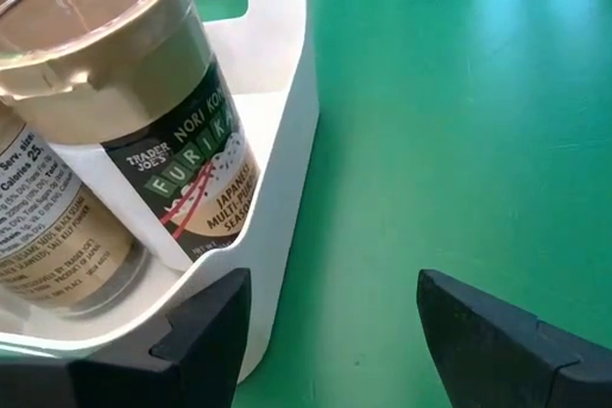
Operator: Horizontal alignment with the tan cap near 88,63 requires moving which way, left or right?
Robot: Left.
